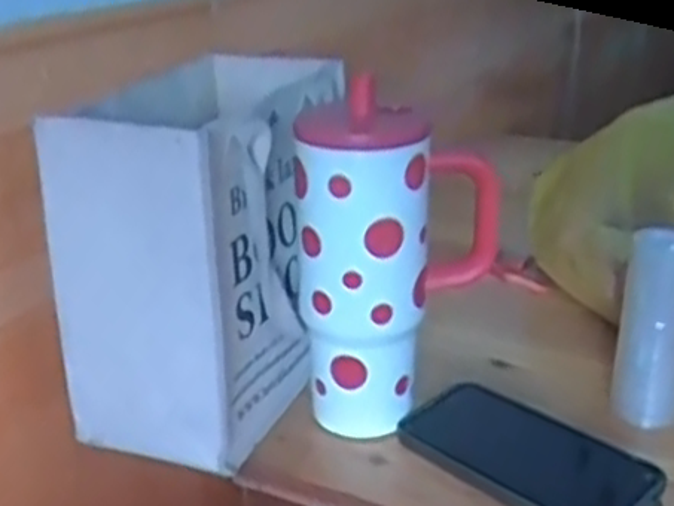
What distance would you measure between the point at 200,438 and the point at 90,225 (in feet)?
0.496

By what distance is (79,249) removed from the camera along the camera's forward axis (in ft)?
1.859

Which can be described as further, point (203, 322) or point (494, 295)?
point (494, 295)

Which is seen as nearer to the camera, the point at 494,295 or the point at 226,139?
the point at 226,139

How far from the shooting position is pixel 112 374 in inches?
23.34

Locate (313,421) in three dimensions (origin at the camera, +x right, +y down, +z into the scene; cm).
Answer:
(-1.7, 11.9, 65.2)

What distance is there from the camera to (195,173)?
0.510 meters

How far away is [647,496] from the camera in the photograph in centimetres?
56.2

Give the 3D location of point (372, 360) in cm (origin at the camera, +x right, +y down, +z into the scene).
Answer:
(2.3, 7.0, 60.4)

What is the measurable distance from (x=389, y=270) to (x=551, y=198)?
0.368 metres

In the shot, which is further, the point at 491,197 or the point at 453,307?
the point at 453,307

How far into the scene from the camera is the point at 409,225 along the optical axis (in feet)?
1.861

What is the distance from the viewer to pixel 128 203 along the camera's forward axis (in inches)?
21.23

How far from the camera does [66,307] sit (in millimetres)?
587

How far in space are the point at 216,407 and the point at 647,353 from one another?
0.309 metres

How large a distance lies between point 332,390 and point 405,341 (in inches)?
2.41

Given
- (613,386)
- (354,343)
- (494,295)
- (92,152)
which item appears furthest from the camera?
(494,295)

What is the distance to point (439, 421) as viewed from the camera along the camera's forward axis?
2.138 feet

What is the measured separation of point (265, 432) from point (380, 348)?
10.9cm

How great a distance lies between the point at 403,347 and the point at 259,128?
17.3cm

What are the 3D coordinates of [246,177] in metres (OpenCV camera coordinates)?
(-0.056, -0.046, 0.569)

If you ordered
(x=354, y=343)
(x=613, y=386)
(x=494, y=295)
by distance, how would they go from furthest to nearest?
(x=494, y=295) > (x=613, y=386) > (x=354, y=343)

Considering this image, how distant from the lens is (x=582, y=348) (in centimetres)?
72.9
